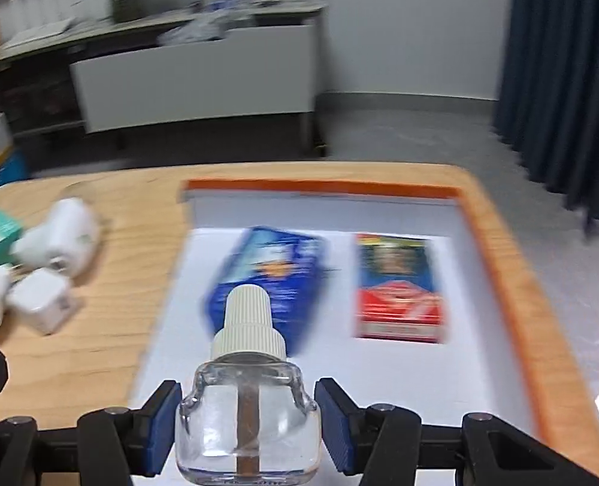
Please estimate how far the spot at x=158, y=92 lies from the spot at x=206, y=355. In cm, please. about 95.0 centimetres
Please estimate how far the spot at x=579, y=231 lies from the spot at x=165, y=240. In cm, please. about 113.6 centimetres
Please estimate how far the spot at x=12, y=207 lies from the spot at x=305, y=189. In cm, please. about 33.6 centimetres
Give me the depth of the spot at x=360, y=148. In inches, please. about 54.6 inches
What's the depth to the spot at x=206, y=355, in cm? about 27.5 centimetres
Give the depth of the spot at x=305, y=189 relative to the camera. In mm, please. about 358 millimetres
